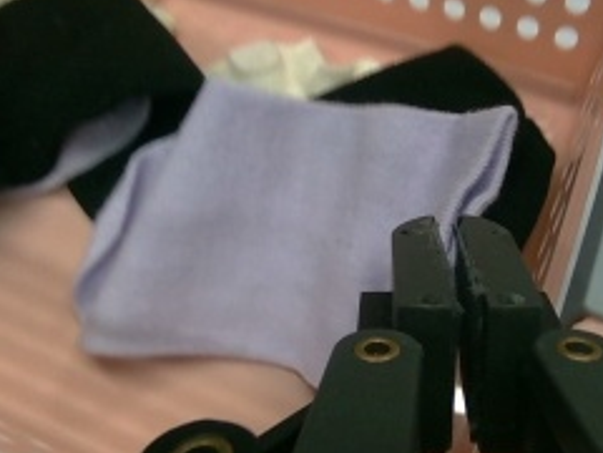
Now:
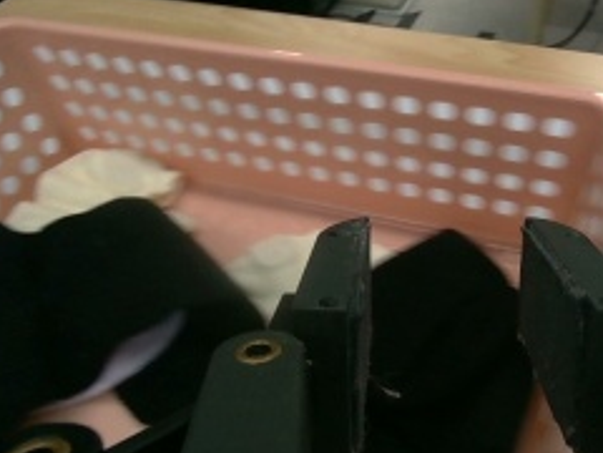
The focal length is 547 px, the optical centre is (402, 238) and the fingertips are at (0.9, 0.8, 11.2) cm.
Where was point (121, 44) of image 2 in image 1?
out of view
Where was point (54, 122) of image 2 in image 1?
out of view
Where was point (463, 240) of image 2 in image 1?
[472, 59]
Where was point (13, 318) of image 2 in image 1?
out of view
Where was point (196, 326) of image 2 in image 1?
[161, 123]
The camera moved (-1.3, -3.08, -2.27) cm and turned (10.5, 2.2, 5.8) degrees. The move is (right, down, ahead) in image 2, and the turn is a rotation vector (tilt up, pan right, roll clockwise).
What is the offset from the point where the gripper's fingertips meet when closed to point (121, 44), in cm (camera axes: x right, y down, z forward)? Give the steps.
In image 1: out of view, so can't triangulate
Estimated depth ≈ 23.6 cm
Right of the camera = (x - centre x) × depth / focal length = (121 - 402) × 23.6 / 547 = -12.1 cm
Down from the camera = (y - centre y) × depth / focal length = (44 - 238) × 23.6 / 547 = -8.4 cm
From the fingertips = (right, down, depth) - fingertips = (-12.1, -8.4, 23.6) - (0.9, 0.8, 11.2) = (-13.0, -9.2, 12.4) cm
Between the fingers? no
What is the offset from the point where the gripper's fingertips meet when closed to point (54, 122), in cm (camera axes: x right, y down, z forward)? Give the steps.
In image 1: out of view, so can't triangulate
Estimated depth ≈ 27.8 cm
Right of the camera ≈ -17.9 cm
Down from the camera ≈ -5.9 cm
From the fingertips = (right, down, depth) - fingertips = (-17.9, -5.9, 27.8) - (0.9, 0.8, 11.2) = (-18.8, -6.7, 16.6) cm
Between the fingers? no
